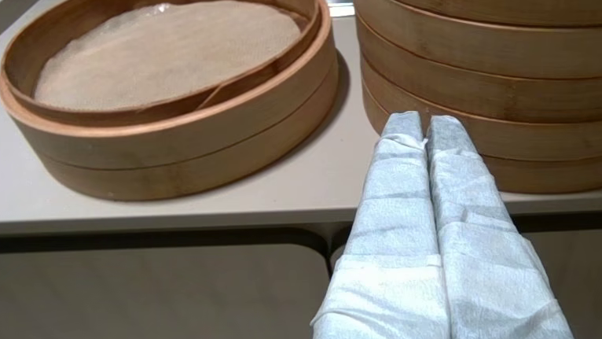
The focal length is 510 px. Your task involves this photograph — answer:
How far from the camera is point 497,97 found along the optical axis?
0.30m

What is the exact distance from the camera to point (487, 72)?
11.41 inches

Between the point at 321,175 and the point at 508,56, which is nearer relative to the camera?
the point at 508,56

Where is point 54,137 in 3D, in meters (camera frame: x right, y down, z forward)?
(-0.166, -0.023, 0.376)

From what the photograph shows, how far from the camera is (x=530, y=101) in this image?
290 millimetres

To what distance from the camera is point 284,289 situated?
0.42 meters

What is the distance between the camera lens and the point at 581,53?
0.26 metres

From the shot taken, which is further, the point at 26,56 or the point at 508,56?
the point at 26,56

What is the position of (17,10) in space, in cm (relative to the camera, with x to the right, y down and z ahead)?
(-34.4, -19.7, 67.6)

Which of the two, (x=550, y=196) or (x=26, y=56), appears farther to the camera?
(x=26, y=56)

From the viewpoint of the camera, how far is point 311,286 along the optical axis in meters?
0.42

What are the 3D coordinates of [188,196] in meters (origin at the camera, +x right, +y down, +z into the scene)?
(-0.081, 0.019, 0.394)

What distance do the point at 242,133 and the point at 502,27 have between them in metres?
0.19

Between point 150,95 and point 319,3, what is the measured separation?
15.9 centimetres

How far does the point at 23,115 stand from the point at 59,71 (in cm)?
10.2

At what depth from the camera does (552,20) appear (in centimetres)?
25.1

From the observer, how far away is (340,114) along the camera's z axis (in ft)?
1.40

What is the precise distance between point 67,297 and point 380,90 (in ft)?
1.05

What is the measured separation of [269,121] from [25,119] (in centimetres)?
16.9

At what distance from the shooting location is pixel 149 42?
50.2 cm

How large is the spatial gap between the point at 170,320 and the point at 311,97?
9.45 inches
